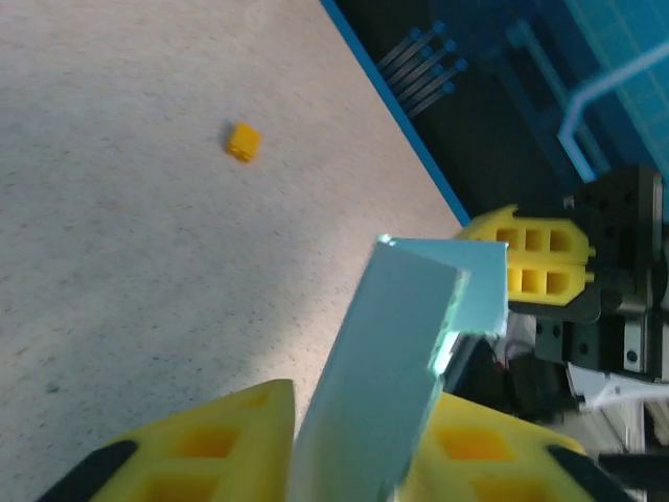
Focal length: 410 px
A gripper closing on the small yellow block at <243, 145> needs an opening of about 3.2 cm.
